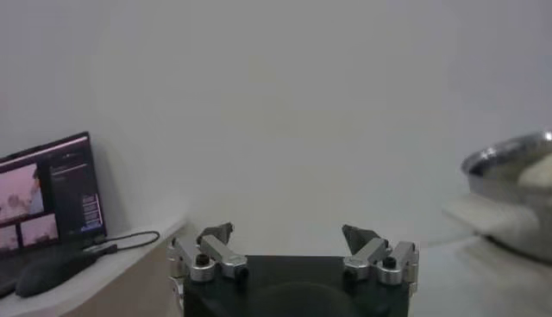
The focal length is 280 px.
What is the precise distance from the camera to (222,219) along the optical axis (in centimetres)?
65.8

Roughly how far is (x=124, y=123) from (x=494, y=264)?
28.27 inches

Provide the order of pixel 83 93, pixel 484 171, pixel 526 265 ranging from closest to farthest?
pixel 526 265, pixel 484 171, pixel 83 93

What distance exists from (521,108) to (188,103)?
68.7cm

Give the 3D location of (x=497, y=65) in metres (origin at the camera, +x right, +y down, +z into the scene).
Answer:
(0.433, -0.186, 0.553)

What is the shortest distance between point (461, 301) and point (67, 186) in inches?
32.24

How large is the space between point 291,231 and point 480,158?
390 millimetres

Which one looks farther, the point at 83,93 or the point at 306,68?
the point at 83,93

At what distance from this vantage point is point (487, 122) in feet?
1.858

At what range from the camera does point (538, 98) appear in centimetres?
54.5

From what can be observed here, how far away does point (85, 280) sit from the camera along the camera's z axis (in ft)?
1.310

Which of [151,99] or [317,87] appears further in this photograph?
[151,99]

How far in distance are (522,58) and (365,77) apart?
0.296 meters

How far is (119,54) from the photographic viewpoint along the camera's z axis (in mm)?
648

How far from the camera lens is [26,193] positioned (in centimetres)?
67.5

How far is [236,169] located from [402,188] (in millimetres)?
362

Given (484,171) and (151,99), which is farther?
(151,99)

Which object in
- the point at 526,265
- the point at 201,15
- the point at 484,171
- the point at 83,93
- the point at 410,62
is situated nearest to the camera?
the point at 526,265

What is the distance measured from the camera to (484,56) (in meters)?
0.555

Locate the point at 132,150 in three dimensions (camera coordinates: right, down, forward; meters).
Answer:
(-0.342, -0.022, 0.667)

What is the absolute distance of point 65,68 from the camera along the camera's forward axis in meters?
0.665

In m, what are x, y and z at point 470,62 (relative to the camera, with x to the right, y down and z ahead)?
(0.385, -0.194, 0.560)

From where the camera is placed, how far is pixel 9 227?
678 millimetres
